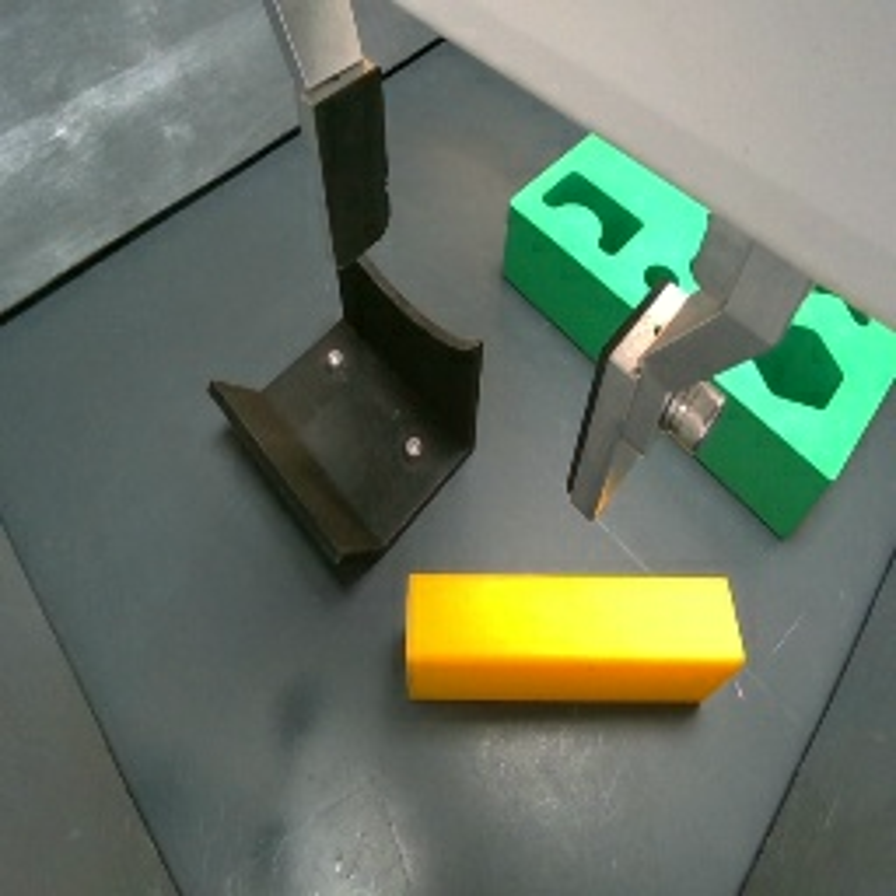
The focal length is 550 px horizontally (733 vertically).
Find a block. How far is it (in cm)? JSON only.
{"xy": [614, 638], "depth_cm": 24.2}
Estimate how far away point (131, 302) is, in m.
0.40
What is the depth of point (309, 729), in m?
0.27
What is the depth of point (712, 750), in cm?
26.8
